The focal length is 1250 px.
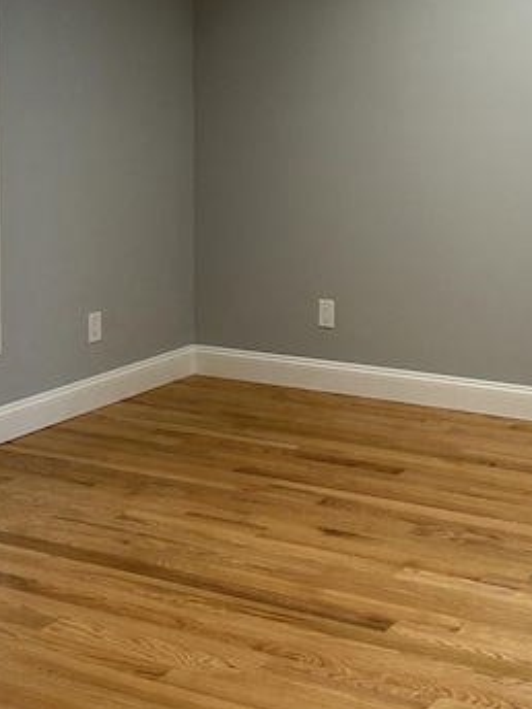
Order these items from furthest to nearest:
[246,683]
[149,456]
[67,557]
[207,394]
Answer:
[207,394]
[149,456]
[67,557]
[246,683]

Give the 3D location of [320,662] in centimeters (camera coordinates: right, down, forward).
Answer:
(13, 70, 303)

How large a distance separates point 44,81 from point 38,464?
140 cm

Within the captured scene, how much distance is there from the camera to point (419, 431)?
189 inches

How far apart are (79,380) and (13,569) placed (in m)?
1.59

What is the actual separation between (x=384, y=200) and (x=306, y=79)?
2.05 ft

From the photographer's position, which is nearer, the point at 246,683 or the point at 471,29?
the point at 246,683

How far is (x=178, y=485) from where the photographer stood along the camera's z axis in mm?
4260

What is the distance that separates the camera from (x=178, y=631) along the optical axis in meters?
3.20

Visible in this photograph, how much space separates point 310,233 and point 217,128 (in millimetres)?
645

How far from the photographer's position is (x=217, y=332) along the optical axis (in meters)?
5.66

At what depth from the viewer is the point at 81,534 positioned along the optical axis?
3827 millimetres

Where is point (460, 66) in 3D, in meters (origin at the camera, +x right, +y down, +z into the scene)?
(0.77, -1.13, 4.80)

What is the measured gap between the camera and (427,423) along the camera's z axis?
4.92 meters

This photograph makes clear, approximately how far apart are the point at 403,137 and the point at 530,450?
135cm

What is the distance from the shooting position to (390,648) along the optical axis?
3.09 meters

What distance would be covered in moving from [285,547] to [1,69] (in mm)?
1990

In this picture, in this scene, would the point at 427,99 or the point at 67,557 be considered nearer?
the point at 67,557

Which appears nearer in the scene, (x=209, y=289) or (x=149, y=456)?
(x=149, y=456)

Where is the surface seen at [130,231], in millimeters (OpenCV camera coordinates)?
(-559, -513, 5234)

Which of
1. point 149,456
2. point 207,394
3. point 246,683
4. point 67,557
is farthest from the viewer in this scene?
point 207,394

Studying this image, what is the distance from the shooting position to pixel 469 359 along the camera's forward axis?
504cm

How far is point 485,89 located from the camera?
477 centimetres
